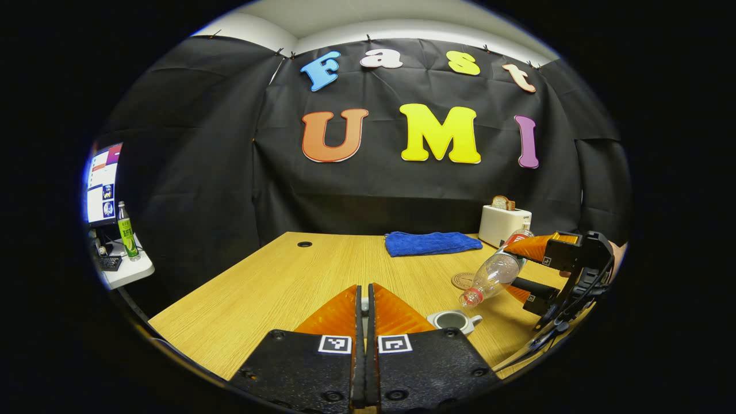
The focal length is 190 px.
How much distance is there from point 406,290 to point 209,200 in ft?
2.556

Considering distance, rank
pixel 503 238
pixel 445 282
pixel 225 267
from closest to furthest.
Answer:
1. pixel 445 282
2. pixel 503 238
3. pixel 225 267

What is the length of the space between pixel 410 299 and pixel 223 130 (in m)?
0.956

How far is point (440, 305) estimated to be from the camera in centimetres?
28.7

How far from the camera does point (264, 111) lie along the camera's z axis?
0.723 meters

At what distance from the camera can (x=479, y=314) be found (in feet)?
0.776

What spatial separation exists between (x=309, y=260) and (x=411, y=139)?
2.093 ft

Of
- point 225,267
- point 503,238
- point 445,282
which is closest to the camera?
point 445,282

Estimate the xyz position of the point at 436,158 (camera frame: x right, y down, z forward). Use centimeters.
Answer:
(29.0, -24.1, 68.2)

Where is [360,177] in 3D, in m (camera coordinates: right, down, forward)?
(-0.021, -0.153, 0.735)

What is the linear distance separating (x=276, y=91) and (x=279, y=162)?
19.47 inches

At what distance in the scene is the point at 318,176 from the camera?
755 millimetres

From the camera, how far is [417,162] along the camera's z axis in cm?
69.8

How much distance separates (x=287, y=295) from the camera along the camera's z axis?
0.308 metres

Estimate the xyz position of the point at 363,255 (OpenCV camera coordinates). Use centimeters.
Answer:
(-0.5, 15.3, 53.5)

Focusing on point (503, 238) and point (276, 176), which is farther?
point (276, 176)

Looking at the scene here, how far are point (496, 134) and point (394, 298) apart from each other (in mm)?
862

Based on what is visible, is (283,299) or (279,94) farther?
(279,94)

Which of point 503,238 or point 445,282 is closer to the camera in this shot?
point 445,282

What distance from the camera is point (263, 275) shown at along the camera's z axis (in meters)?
0.369

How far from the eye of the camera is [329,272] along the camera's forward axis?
422 mm

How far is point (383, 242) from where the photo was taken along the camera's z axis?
0.659 m

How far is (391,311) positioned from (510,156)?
0.863 m
